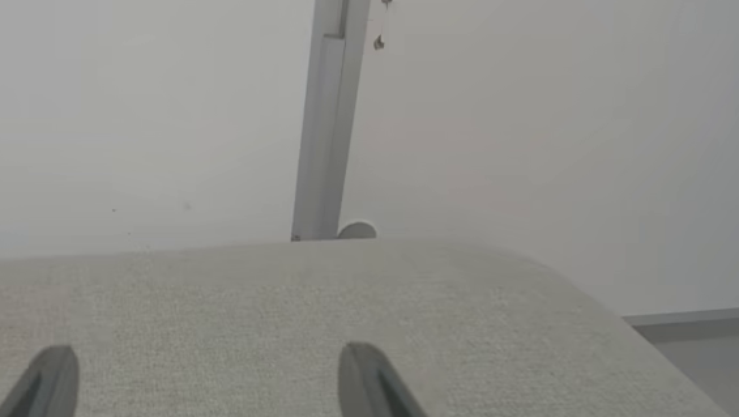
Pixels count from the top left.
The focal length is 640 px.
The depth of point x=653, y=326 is 93.1 centimetres.
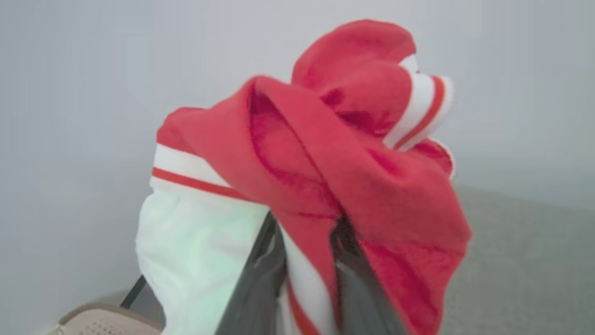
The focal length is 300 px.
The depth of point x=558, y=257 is 27.3 centimetres.
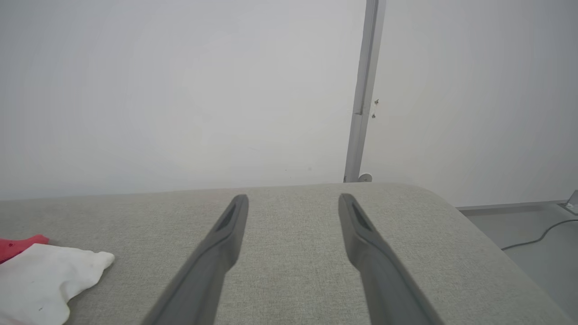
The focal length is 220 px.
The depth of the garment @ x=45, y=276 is 21.8 centimetres.
